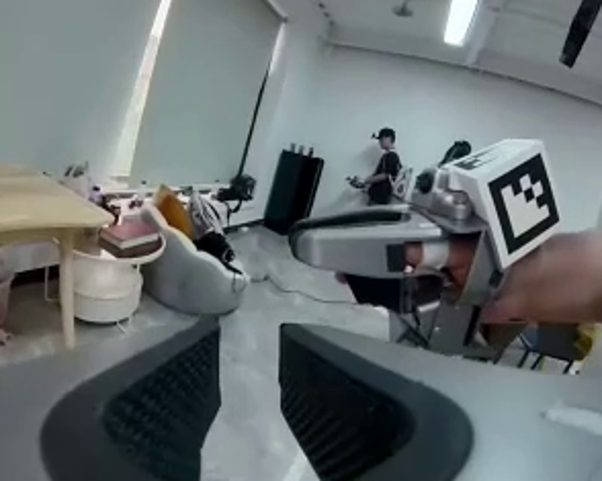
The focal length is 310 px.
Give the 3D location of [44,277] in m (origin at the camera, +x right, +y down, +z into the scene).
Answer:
(-1.500, 0.291, 1.482)

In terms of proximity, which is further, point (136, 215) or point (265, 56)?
point (265, 56)

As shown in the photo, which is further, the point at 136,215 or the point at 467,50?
the point at 467,50

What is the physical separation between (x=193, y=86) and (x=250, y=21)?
3.362 ft

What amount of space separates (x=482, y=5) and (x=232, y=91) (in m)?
2.489

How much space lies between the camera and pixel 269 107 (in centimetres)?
326.9

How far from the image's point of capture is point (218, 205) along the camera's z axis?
2987mm

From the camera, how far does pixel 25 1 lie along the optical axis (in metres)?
0.842

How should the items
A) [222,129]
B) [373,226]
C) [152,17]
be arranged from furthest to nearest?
[222,129] → [152,17] → [373,226]

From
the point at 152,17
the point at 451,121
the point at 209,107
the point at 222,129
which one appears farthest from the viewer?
the point at 451,121

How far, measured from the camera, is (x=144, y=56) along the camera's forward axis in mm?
1677

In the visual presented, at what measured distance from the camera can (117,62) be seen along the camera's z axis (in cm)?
152.1

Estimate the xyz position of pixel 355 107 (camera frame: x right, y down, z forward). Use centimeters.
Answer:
(74.6, -169.3, 376.3)

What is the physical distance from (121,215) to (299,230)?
202.5 cm

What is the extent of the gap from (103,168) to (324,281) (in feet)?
6.956

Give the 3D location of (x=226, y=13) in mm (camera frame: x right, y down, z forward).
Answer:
(-599, -1959, 2149)

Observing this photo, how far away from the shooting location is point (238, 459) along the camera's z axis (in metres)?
1.082

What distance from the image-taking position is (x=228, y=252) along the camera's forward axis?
6.306ft

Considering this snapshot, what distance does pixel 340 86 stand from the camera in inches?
148.39

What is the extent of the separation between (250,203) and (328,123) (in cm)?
149.5

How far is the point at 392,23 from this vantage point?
311.2 centimetres

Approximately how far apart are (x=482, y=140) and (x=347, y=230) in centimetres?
404.1

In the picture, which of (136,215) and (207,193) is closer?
(136,215)
